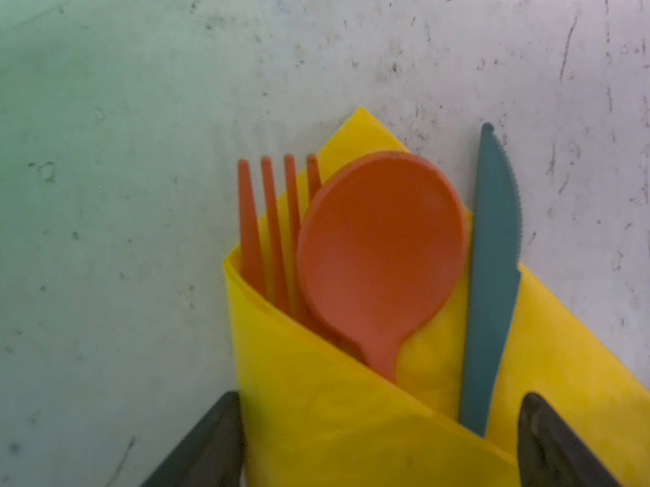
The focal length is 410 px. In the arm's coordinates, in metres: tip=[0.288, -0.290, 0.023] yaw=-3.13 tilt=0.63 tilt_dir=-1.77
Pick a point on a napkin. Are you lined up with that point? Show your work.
Napkin: at (568, 362)
Spot straight below the gripper: (382, 422)
Error right in the picture ≈ 0.051 m
Error up in the picture ≈ 0.008 m
Picture right, in the arm's axes = (cos(yaw), sin(yaw)) = (cos(-3.13), sin(-3.13)) = (-1.000, -0.012)
Picture up, in the arm's axes = (-sin(yaw), cos(yaw)) = (0.012, -1.000)
Move = error right × picture right + error up × picture up = 0.051 × (-1.000, -0.012) + 0.008 × (0.012, -1.000) = (-0.051, -0.009) m
Target = tip + move = (0.288, -0.290) + (-0.051, -0.009) = (0.237, -0.299) m
Distance to move = √((-0.051)² + (-0.009)²) = 0.052 m
Lined up (within 0.02 m)? 0.052 ≥ 0.02, so no
